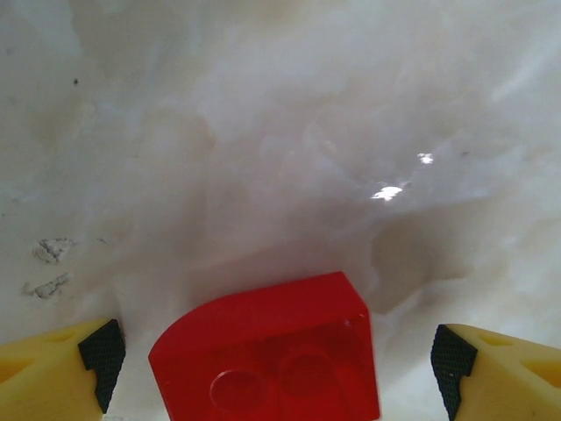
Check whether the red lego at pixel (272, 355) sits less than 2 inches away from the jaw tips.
yes
